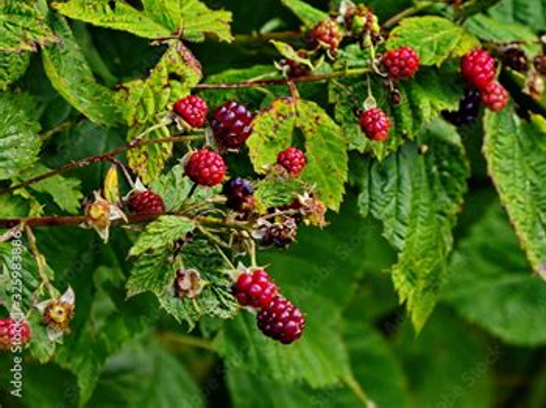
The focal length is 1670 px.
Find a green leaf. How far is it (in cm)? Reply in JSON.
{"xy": [418, 211], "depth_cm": 62.7}
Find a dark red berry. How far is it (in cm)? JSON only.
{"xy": [281, 321], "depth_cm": 52.1}
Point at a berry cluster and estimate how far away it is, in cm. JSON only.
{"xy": [269, 306], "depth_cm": 52.0}
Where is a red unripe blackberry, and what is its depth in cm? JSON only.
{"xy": [231, 125], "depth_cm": 54.2}
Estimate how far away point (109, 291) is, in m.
0.652
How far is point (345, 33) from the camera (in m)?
0.590
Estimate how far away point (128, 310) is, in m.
0.657
